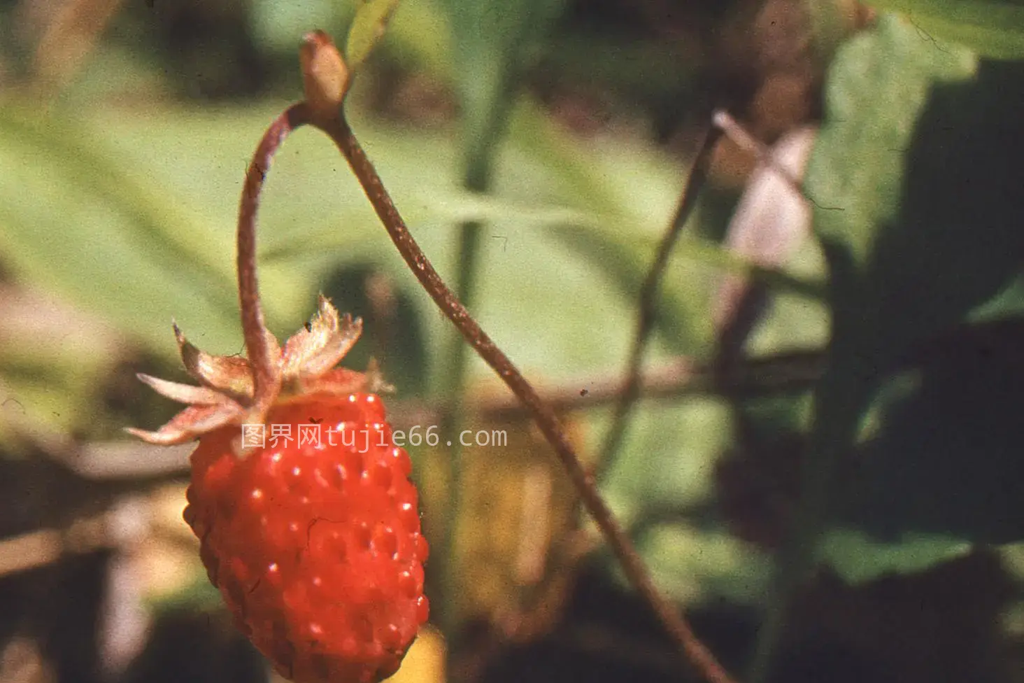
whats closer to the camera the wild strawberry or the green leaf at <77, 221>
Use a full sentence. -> The nearer to the camera, of the wild strawberry and the green leaf at <77, 221>, is the wild strawberry.
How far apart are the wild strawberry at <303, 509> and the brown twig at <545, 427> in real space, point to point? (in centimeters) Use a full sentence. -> The estimated distance from the brown twig at <545, 427> to the wild strawberry at <303, 509> is 1.4 centimetres.
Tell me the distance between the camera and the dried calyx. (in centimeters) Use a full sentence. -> From the lens, the dried calyx is about 8.6 centimetres away.
